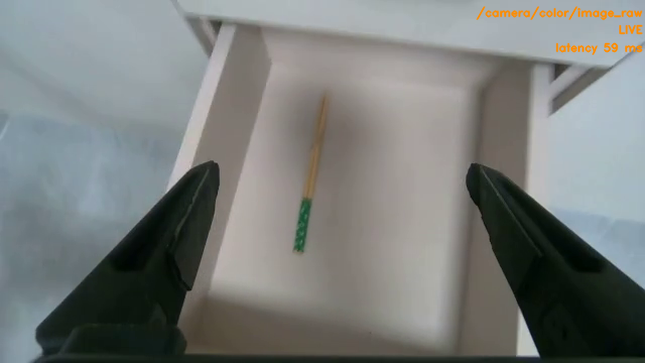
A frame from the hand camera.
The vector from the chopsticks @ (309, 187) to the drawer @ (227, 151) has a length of 120 mm.
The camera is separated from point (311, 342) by 403 mm.
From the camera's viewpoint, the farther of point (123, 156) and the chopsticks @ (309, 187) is point (123, 156).
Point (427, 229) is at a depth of 428 mm.
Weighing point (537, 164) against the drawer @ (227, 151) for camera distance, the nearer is point (537, 164).
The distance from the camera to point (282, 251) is 437 mm.
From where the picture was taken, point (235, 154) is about 425 mm away.
